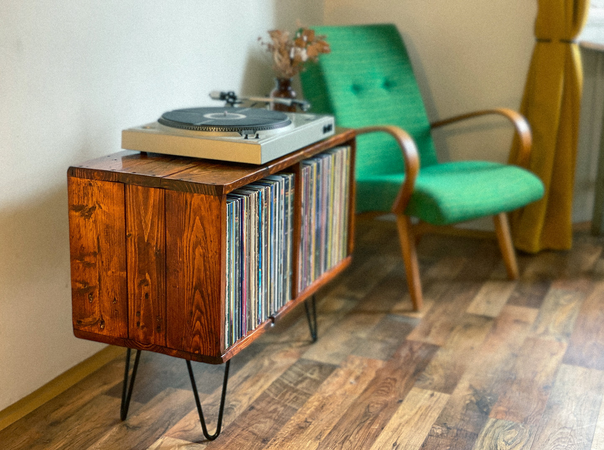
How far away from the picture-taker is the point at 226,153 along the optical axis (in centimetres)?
149

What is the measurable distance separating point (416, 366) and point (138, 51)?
1.17 metres

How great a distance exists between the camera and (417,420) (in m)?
1.67

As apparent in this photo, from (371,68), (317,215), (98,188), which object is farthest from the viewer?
(371,68)

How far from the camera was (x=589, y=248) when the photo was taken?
2.90 m

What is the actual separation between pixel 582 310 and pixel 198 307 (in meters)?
1.48

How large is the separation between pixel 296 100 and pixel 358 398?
0.84 metres

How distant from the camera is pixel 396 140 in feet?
7.27

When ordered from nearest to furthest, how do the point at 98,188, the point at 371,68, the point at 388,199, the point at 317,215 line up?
1. the point at 98,188
2. the point at 317,215
3. the point at 388,199
4. the point at 371,68

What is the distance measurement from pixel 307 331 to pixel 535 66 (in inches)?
57.1

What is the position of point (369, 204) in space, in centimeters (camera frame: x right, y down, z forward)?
(23, -7, 235)

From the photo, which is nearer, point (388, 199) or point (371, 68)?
point (388, 199)

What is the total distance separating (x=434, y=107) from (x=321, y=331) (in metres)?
1.31

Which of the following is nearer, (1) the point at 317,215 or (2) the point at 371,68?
(1) the point at 317,215

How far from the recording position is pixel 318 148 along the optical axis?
5.77 ft

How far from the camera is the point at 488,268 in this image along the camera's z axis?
2.71 meters

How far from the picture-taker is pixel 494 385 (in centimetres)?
183

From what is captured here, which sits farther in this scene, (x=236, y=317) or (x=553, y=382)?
(x=553, y=382)

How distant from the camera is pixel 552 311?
2.31 m

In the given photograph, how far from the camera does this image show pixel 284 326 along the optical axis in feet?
7.18

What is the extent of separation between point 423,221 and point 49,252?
53.5 inches

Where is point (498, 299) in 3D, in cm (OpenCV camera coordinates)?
(69, 26, 241)

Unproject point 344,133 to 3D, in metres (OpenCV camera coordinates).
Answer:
(0.12, -0.26, 1.94)
